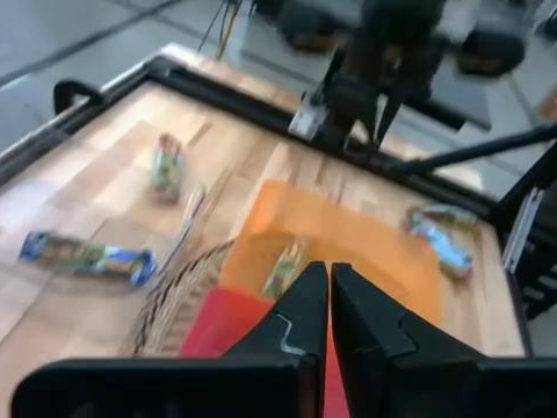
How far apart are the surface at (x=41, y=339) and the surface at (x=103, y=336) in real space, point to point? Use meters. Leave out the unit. 0.053
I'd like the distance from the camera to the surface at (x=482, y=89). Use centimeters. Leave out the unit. 103.9
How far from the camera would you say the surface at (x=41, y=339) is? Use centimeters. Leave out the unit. 35.9
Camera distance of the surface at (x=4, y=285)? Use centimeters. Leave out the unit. 38.4
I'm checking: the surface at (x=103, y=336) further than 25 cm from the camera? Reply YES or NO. YES
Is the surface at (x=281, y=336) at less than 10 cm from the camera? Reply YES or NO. YES
